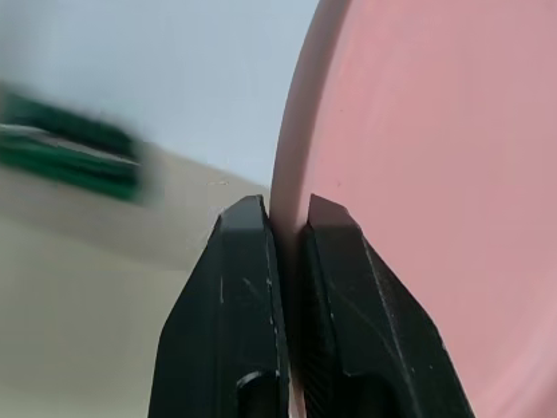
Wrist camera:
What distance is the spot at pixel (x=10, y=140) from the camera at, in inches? About 16.4 in
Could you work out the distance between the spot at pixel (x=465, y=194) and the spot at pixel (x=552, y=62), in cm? About 5.8 cm
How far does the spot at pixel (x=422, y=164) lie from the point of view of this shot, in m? About 0.138 m
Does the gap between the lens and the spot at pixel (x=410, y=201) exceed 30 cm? No
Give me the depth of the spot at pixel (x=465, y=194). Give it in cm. About 15.4 cm
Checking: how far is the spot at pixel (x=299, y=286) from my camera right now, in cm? About 8.0 cm
